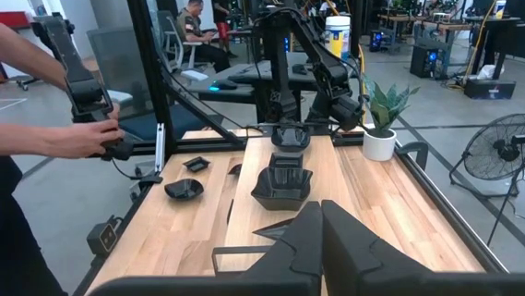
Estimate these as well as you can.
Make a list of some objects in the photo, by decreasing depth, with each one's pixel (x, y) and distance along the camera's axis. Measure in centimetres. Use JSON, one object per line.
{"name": "black computer tower", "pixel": [376, 36], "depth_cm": 581.1}
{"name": "black computer tower", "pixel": [423, 61], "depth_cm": 481.0}
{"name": "gray office chair", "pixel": [116, 52], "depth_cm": 187.2}
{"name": "black computer mouse", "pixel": [221, 84], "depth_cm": 140.3}
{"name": "small black square dish", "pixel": [196, 165], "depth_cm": 88.5}
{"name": "potted green plant", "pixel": [379, 141], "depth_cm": 88.3}
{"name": "small black square dish", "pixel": [185, 189], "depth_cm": 74.9}
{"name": "black plastic bowl", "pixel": [276, 188], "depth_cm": 47.0}

